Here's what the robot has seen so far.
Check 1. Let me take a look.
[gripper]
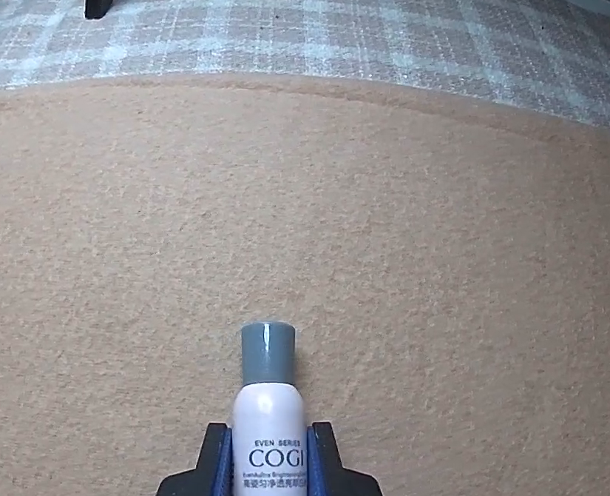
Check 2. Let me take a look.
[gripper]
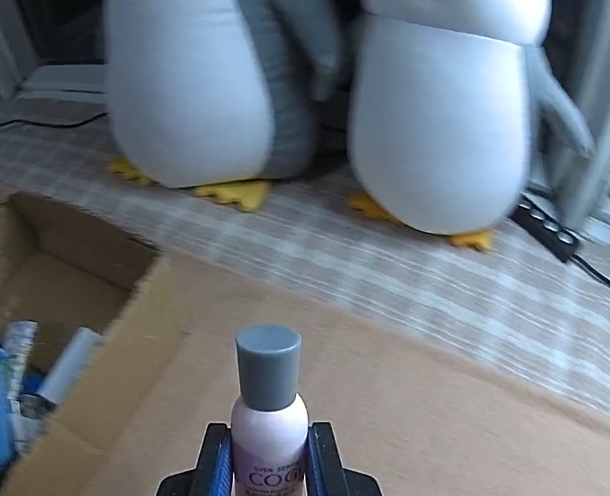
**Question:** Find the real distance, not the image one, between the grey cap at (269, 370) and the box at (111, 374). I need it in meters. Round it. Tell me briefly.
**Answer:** They're about 0.14 metres apart.

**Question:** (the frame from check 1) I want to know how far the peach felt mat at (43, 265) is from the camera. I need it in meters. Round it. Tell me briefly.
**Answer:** About 0.14 metres from the camera.

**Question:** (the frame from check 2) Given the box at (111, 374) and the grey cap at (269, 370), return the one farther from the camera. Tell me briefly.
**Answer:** The farther one is the box.

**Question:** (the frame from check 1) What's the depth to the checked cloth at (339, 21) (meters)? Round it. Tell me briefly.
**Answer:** Maybe 0.21 metres.

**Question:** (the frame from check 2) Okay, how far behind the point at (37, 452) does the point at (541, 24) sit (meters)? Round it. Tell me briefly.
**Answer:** The point at (541, 24) sits 0.05 metres further back.

